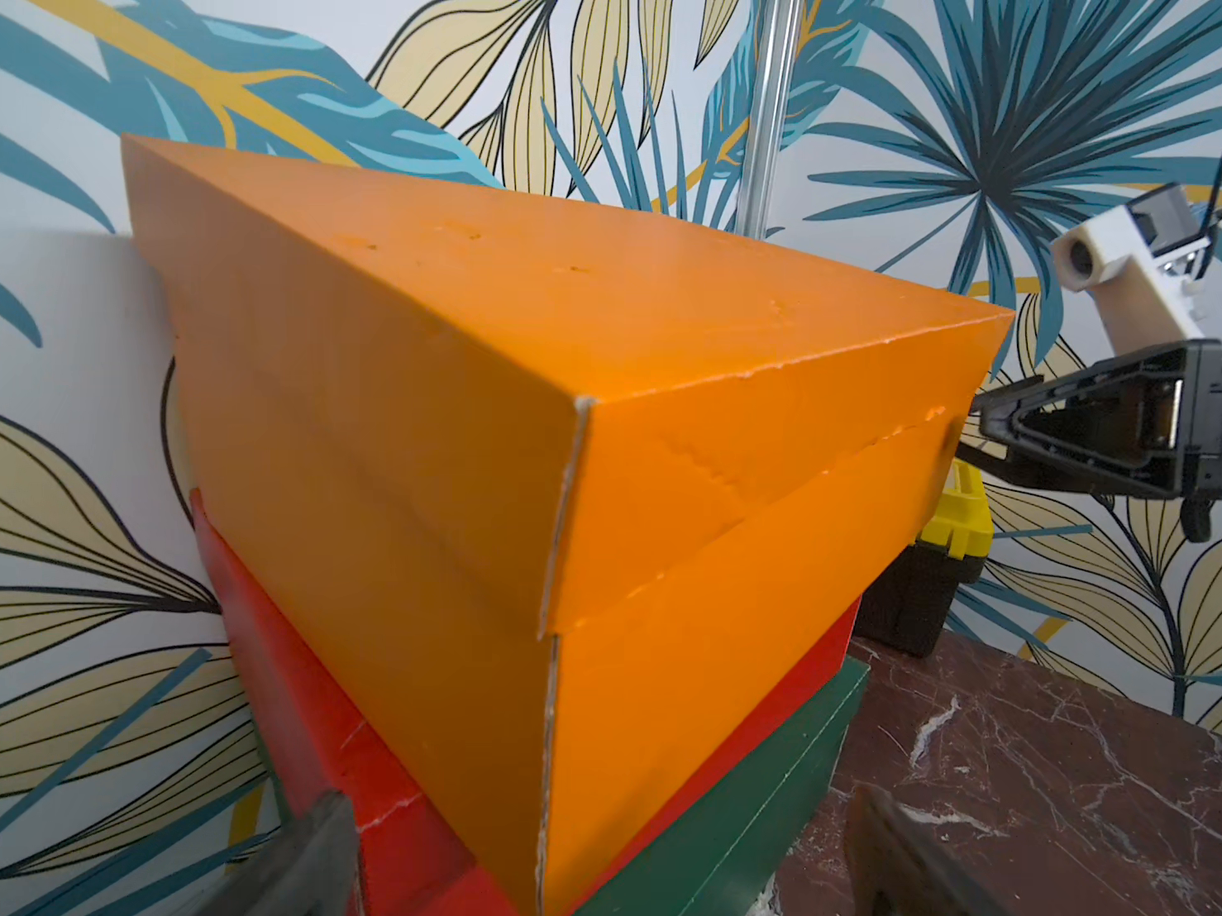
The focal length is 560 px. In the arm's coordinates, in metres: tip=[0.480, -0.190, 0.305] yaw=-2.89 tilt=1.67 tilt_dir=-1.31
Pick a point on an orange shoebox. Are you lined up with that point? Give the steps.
Orange shoebox: pixel (573, 442)
Spot straight below the gripper: (597, 808)
Offset right in the image: about -0.007 m
Offset up in the image: about 0.001 m
Image right, in the arm's axes = (cos(yaw), sin(yaw)) = (cos(-2.89), sin(-2.89)) = (-0.969, -0.249)
Image up, in the arm's axes = (-sin(yaw), cos(yaw)) = (0.249, -0.969)
Move = offset right * image right + offset up * image up = -0.007 * (-0.969, -0.249) + 0.001 * (0.249, -0.969) = (0.007, 0.001) m
Goal = tip + move = (0.480, -0.190) + (0.007, 0.001) = (0.487, -0.189) m
Distance to move = sqrt(0.007^2 + 0.001^2) = 0.007 m
Lined up (within 0.02 m)? 0.007 < 0.02, so yes
